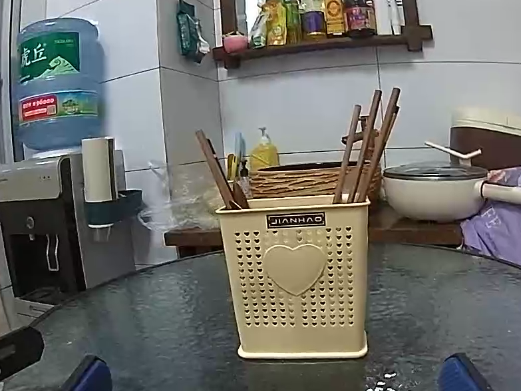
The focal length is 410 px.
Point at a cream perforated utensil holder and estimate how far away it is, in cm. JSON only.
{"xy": [298, 251], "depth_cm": 37.4}
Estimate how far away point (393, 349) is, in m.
0.404
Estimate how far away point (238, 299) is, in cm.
39.9
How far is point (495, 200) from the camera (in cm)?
86.4
